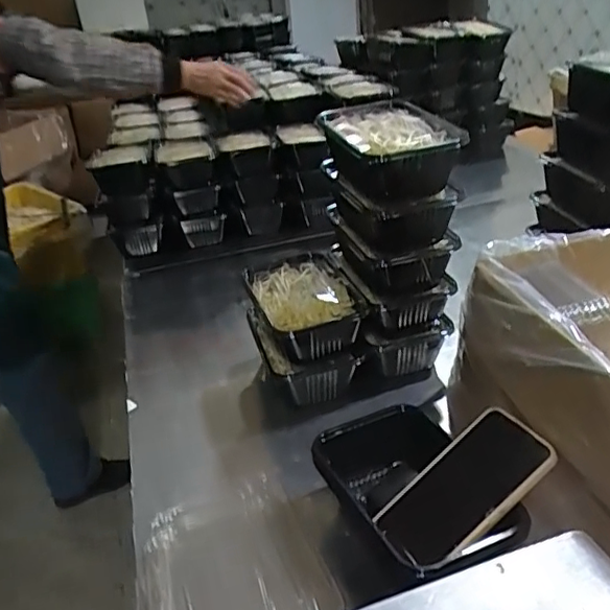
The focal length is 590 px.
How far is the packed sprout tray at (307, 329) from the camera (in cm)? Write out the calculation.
Edge pixels: (290, 259), (325, 357)
Real size across the line of sight ≈ 12.9 cm
Size in pixels = √((325 − 290)² + (357 − 259)²) = 104 px
Distance from the camera = focal length × real size / size in pixels = 590 × 12.9 / 104 = 73.2 cm
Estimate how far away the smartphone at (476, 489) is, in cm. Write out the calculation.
Edge pixels: (398, 554), (530, 429)
Real size across the line of sight ≈ 15.5 cm
Size in pixels = √((530 − 398)² + (554 − 429)²) = 182 px
Distance from the camera = focal length × real size / size in pixels = 590 × 15.5 / 182 = 50.2 cm
